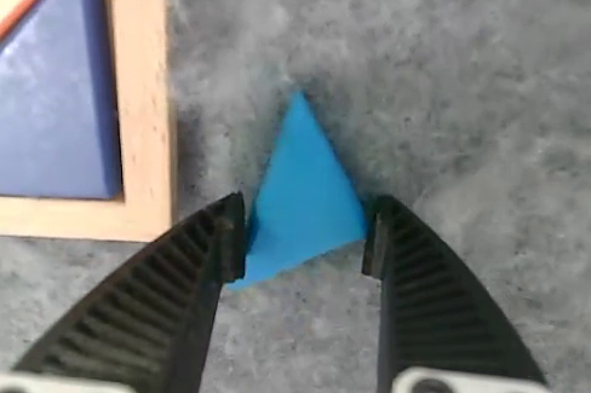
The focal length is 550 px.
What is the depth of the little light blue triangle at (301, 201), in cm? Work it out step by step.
Real size ≈ 2.5 cm
Endpoints: (260, 189), (366, 222)
Apparent size = √((366 - 260)² + (222 - 189)²) = 111 px
Distance = focal length × real size / apparent size = 550 × 2.5 / 111 = 12.4 cm
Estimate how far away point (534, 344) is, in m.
0.145
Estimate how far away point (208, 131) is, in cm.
12.1
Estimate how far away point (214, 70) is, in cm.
11.5
